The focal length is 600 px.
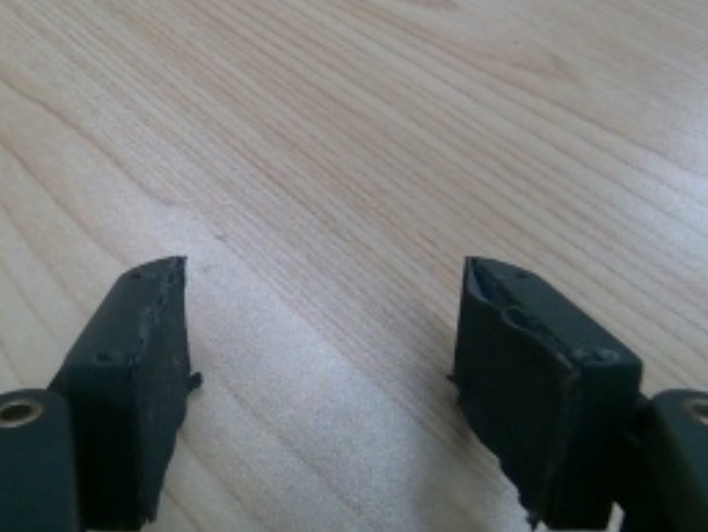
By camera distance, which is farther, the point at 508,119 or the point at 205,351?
the point at 508,119

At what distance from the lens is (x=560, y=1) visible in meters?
0.169

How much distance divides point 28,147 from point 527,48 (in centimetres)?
12.4

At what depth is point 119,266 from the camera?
116 mm

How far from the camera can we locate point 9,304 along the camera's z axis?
0.357 feet

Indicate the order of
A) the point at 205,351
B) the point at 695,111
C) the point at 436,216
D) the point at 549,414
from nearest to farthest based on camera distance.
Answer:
the point at 549,414
the point at 205,351
the point at 436,216
the point at 695,111

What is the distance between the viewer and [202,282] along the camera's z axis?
11.6 cm

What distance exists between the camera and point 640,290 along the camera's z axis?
12.6cm

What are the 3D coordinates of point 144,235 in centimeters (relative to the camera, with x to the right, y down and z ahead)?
(-4.3, -0.6, 12.0)

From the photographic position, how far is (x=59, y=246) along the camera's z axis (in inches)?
4.57

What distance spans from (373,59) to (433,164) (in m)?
0.035

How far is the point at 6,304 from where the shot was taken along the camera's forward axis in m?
0.109

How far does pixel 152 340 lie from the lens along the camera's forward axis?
0.068 metres

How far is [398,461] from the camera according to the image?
0.104 metres

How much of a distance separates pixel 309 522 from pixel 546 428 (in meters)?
0.044

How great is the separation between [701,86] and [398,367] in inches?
4.25

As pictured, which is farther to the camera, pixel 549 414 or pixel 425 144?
pixel 425 144

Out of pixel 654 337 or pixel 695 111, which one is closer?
pixel 654 337

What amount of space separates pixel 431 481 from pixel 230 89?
0.320ft

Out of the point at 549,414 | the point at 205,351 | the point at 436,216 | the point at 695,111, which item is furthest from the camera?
the point at 695,111

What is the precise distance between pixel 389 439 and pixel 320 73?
0.089 m

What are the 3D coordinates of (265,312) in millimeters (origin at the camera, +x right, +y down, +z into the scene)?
(-17, 9, 115)

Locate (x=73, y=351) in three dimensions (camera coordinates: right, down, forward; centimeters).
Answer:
(-3.0, 0.9, 6.1)
